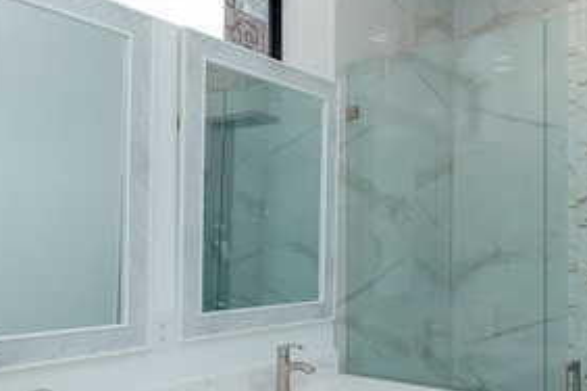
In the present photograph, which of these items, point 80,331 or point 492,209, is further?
point 492,209

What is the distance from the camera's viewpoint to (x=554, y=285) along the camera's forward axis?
1993 millimetres

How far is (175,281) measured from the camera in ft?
5.50

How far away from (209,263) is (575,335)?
4.17 feet

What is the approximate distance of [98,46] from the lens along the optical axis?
1.59 meters

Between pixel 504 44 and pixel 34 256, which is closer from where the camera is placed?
pixel 34 256

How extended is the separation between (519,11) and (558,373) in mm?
1677

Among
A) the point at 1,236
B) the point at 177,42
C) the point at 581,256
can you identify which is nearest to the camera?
the point at 1,236

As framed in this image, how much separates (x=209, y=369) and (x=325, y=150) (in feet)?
2.90

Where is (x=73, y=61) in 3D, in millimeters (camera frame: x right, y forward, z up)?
(-508, 1540, 302)

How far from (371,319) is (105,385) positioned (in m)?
1.06

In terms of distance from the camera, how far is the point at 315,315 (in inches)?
81.7

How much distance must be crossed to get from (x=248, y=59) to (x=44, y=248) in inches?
33.0

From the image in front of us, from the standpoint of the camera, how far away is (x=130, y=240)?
1574mm

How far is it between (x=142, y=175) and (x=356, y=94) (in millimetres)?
995

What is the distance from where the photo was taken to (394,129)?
2.36 m

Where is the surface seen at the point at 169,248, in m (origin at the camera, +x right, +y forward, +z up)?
(-0.33, 1.67, -0.15)

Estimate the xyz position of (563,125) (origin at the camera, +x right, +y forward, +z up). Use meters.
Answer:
(0.92, 2.10, 0.23)

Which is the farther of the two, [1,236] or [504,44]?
[504,44]

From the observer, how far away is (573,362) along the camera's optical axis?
76.7 inches

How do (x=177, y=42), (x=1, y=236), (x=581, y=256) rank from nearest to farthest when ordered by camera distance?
(x=1, y=236), (x=177, y=42), (x=581, y=256)

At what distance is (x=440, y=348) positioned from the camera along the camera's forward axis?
7.25ft

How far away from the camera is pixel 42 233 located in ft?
4.74
